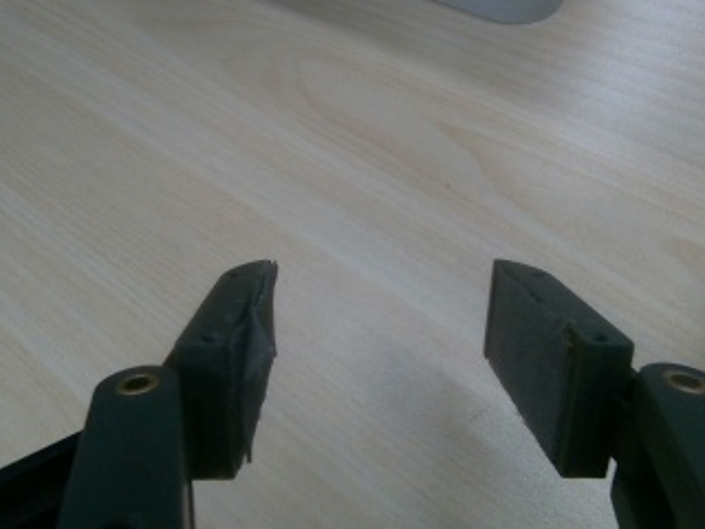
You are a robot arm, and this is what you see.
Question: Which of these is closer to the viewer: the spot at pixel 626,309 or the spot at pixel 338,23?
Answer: spot at pixel 626,309

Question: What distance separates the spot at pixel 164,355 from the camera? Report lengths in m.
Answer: 0.145

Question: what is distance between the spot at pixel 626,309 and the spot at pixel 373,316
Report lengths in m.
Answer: 0.076

